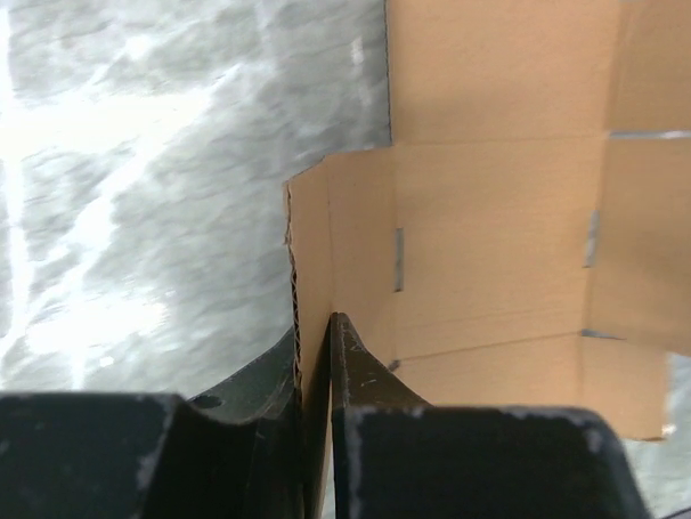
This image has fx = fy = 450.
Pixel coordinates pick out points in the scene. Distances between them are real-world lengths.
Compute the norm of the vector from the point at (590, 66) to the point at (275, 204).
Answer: 153 millimetres
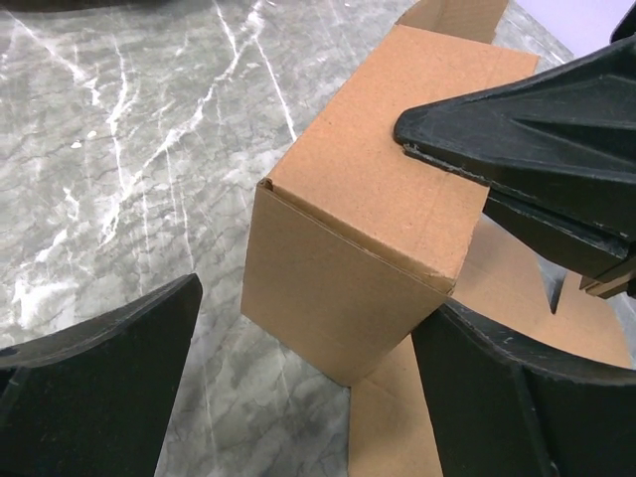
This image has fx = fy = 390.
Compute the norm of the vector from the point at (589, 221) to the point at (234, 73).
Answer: 235 millimetres
